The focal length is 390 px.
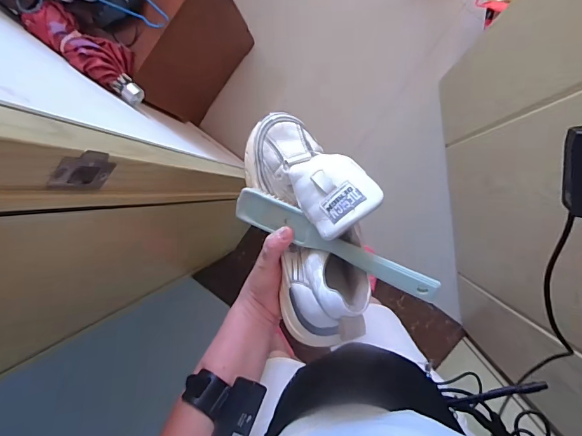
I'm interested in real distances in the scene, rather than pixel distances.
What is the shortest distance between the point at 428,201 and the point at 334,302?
3.171 ft

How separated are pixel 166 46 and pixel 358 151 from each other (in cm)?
69.4

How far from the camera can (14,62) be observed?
628 mm

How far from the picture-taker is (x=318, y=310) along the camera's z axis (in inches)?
15.85

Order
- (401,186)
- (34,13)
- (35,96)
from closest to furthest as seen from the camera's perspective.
(35,96), (34,13), (401,186)

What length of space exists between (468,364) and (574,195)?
1005mm

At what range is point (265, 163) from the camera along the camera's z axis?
0.450 metres

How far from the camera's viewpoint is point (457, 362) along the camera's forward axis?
118.7 centimetres

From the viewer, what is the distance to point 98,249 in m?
0.606

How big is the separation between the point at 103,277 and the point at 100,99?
1.098 feet

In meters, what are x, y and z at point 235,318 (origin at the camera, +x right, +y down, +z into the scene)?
(-0.065, 0.118, 0.456)

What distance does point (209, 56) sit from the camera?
114.3 cm

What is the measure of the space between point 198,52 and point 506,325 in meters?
1.054

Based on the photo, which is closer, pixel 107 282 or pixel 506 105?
pixel 107 282

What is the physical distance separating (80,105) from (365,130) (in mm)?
935

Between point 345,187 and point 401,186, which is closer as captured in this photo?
point 345,187

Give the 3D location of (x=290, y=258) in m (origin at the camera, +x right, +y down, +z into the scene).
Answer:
(-0.001, 0.046, 0.439)

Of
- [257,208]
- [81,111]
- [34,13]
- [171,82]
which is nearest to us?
[257,208]

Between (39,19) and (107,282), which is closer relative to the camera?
(107,282)

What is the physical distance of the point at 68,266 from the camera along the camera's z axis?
560mm

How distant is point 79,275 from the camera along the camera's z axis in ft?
1.891

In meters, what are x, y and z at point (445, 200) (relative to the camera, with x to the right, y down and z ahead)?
(0.477, -0.054, 1.212)

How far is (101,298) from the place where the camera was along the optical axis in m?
0.617
